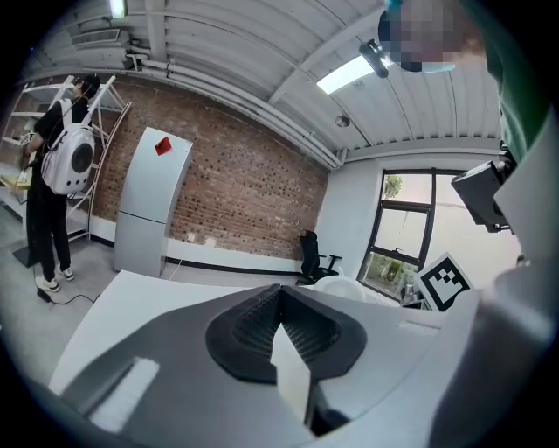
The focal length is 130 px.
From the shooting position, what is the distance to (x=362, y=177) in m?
2.150

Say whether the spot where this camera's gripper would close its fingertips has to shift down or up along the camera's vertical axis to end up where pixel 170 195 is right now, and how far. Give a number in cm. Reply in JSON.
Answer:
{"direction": "up", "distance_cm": 30.4}

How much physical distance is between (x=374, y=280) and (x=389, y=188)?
5.469 feet

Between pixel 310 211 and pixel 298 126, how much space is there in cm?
161.2

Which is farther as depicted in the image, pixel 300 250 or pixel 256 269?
pixel 300 250

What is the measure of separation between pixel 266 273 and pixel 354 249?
1.609m

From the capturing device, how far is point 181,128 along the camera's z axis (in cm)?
133.4

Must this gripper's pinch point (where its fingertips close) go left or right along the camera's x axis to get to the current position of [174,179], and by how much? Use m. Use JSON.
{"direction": "left", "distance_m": 0.985}

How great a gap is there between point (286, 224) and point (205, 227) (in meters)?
1.401

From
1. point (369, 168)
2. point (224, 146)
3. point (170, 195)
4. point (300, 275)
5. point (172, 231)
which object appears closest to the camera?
point (170, 195)

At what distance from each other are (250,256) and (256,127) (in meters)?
2.167

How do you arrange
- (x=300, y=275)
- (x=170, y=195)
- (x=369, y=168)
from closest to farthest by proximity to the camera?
(x=170, y=195)
(x=369, y=168)
(x=300, y=275)

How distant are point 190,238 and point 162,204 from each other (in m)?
0.804

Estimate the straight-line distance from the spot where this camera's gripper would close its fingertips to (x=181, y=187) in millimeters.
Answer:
1934

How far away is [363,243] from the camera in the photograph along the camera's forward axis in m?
1.932

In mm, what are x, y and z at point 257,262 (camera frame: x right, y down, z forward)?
(-362, 710, 2246)

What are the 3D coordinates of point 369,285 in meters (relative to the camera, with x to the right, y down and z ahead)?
(1.550, 1.073, 1.811)

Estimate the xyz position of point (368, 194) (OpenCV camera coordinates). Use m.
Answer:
(1.591, -0.480, 2.016)

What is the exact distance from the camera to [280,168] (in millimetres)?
2207

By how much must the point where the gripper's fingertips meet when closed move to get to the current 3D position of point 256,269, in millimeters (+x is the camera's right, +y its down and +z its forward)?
(-390, 790, 2142)

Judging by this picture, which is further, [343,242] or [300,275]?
[300,275]

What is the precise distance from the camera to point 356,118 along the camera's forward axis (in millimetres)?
1523

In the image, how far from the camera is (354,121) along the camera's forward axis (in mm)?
1593

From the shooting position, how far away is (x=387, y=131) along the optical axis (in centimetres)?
146.3

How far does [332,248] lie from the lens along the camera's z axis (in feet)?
7.815

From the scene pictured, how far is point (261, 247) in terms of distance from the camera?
2.259 meters
